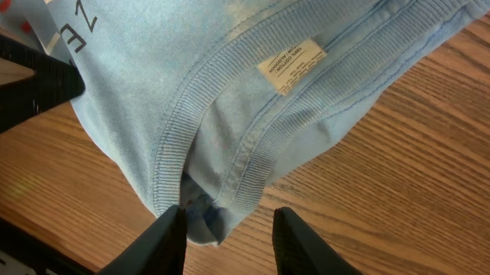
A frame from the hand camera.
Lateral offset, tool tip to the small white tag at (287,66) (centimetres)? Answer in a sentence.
Measured sideways from the fingers, the position of the small white tag at (287,66) is 2.7 cm right.
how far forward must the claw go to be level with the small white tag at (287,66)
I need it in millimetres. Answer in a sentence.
Moving straight along its axis, the tool tip reaches the level of the small white tag at (287,66) after 58 mm.
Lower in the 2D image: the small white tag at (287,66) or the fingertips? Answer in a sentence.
The fingertips are lower in the 2D image.
